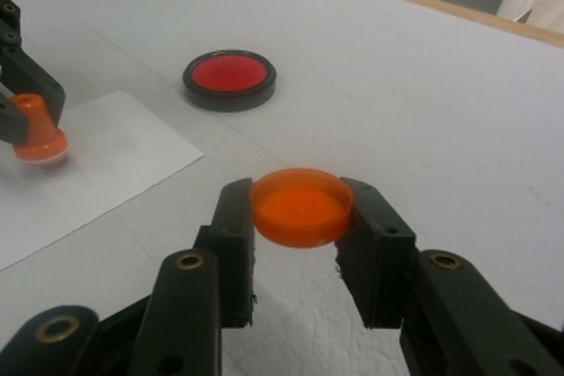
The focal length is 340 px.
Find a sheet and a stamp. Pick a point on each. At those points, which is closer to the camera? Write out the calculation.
Sheet: pixel (107, 157), depth ~ 20.6 cm
Stamp: pixel (38, 129), depth ~ 17.4 cm
Comparison: 17.4 < 20.6
Closer to the camera: stamp
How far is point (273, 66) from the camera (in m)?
0.26
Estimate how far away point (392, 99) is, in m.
0.25
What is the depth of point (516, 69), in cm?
28.0
